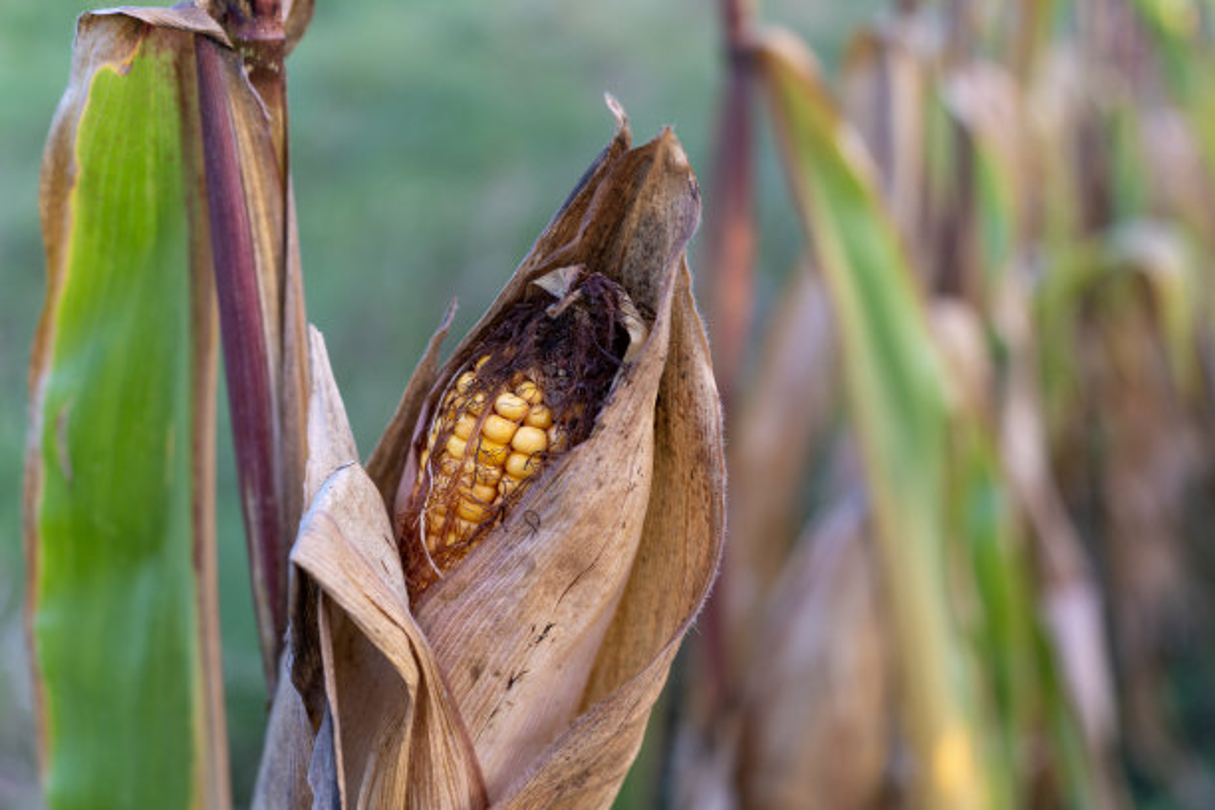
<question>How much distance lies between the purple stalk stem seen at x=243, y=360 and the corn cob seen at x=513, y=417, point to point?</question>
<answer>The actual distance between the purple stalk stem seen at x=243, y=360 and the corn cob seen at x=513, y=417 is close to 66 mm.</answer>
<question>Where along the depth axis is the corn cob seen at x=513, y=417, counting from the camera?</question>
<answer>The z-distance from the camera to the corn cob seen at x=513, y=417 is 337 mm.</answer>
